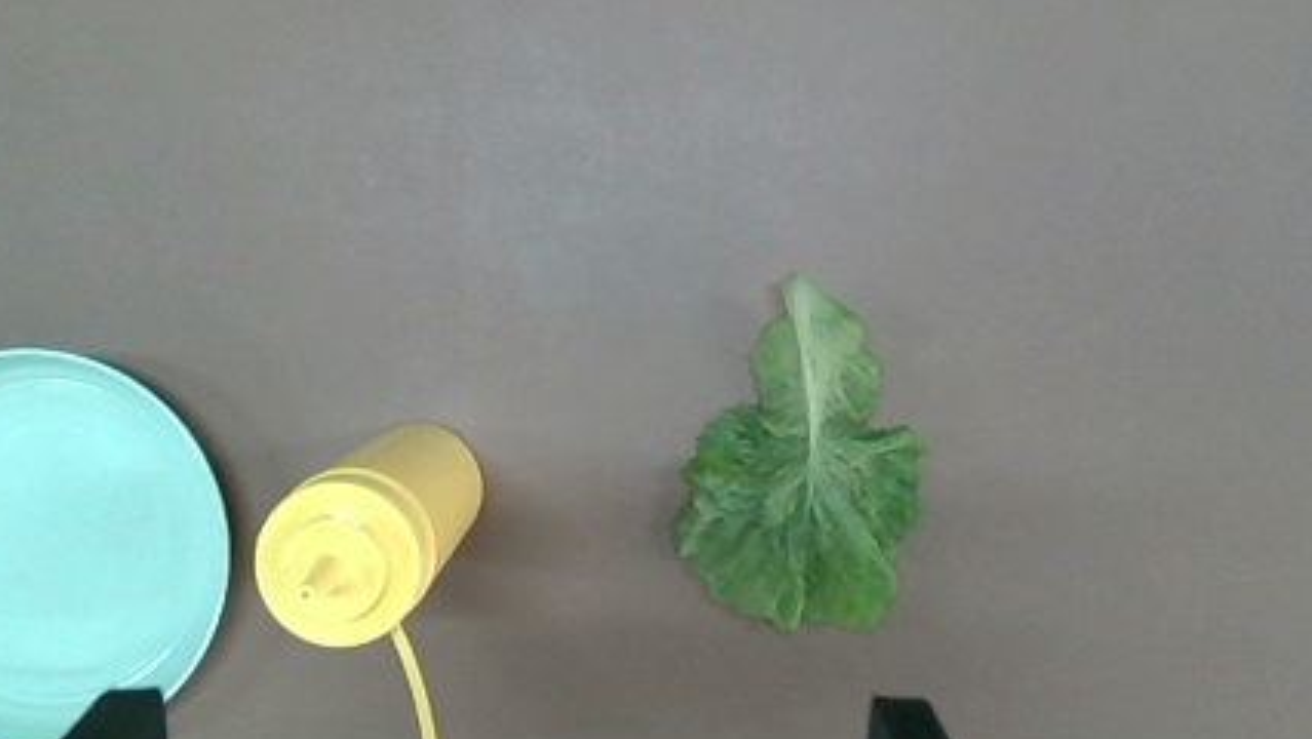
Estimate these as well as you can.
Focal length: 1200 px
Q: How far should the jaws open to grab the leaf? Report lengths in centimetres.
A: 10.9
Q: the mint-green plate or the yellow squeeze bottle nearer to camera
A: yellow squeeze bottle
